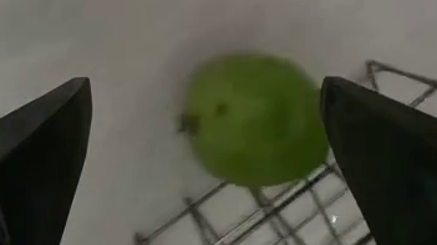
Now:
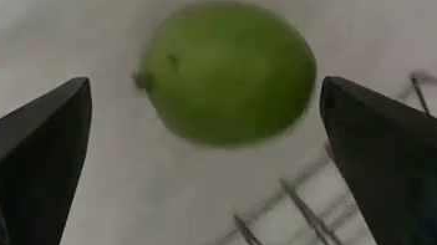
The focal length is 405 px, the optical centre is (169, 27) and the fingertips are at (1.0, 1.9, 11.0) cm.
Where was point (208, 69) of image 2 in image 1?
[250, 118]
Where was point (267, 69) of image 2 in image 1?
[304, 120]
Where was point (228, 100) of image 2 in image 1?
[265, 146]
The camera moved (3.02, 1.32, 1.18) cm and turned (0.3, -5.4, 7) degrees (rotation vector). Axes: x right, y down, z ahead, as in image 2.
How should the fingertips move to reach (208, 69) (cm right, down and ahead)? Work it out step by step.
Match in image 1: (250, 118)
Lens distortion: small
Without the rotation = (250, 118) rotated by (-0.3, 5.4, -7) degrees = (302, 109)
Parallax in x = 302 - 208 = 94 px
Pixels from centre = 302 - 169 = 133 px
Depth = (focal length · move right - pixels from centre · move ahead) / parallax = (405 · 3.02 - 133 · 1.18) / 94 = (1223.1 - 156.94) / 94 = 1066.16 / 94 = 11.3 cm
Right of the camera = (x - centre x) · depth / focal length = (208 - 169) · 11.3 / 405 = 1.1 cm
Down from the camera = (y - centre y) · depth / focal length = (69 - 27) · 11.3 / 405 = 1.2 cm
Offset = (right, down, depth) - fingertips = (1.1, 1.2, 11.3) - (1.0, 1.9, 11.0) = (0.1, -0.7, 0.3) cm
Would closing now pinch that exact spot? maybe
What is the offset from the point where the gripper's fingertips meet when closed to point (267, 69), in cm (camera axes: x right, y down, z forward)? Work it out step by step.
Match in image 1: (304, 120)
Lens distortion: small
Without the rotation = (304, 120) rotated by (-0.3, 5.4, -7) degrees = (359, 106)
Parallax in x = 359 - 267 = 92 px
Pixels from centre = 359 - 169 = 190 px
Depth = (focal length · move right - pixels from centre · move ahead) / parallax = (405 · 3.02 - 190 · 1.18) / 92 = (1223.1 - 224.2) / 92 = 998.9 / 92 = 10.9 cm
Right of the camera = (x - centre x) · depth / focal length = (267 - 169) · 10.9 / 405 = 2.6 cm
Down from the camera = (y - centre y) · depth / focal length = (69 - 27) · 10.9 / 405 = 1.1 cm
Offset = (right, down, depth) - fingertips = (2.6, 1.1, 10.9) - (1.0, 1.9, 11.0) = (1.6, -0.8, -0.1) cm
Would closing now pinch that exact spot? yes
